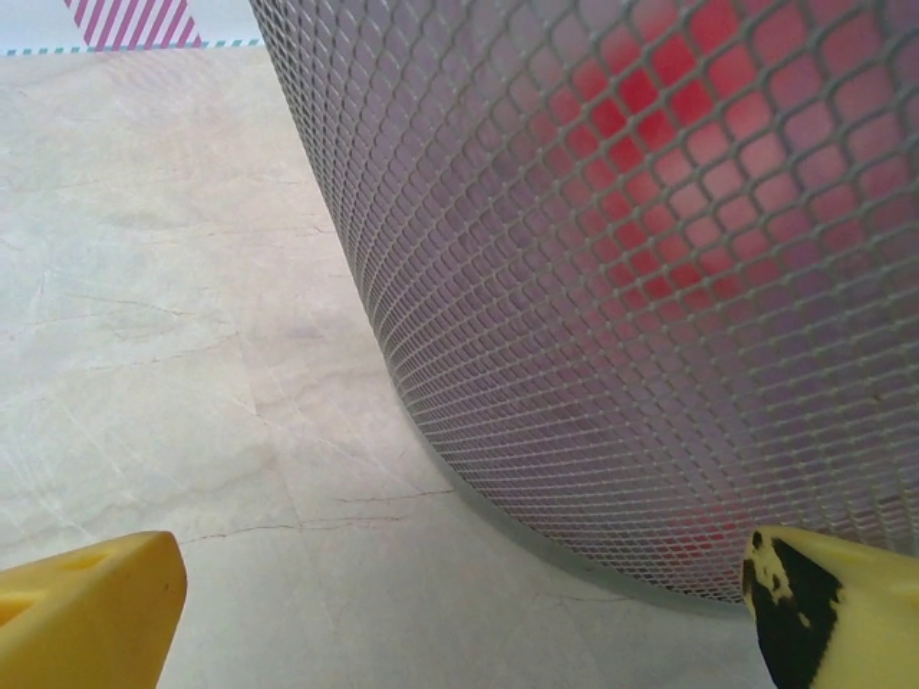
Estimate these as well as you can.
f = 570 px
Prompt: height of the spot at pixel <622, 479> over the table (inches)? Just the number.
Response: 2.2

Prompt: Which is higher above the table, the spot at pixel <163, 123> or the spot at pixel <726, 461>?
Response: spot at pixel <726, 461>

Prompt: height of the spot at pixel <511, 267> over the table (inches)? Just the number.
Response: 3.9

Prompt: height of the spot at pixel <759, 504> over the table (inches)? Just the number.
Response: 2.4

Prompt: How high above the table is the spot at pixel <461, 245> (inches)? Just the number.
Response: 3.9

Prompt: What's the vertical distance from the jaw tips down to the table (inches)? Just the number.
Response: 2.6

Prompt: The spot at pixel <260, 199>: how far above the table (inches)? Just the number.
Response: 0.0

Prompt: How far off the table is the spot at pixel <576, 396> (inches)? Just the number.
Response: 3.0

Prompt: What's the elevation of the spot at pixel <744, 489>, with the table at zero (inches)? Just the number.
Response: 2.6

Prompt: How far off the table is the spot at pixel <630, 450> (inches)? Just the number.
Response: 2.6

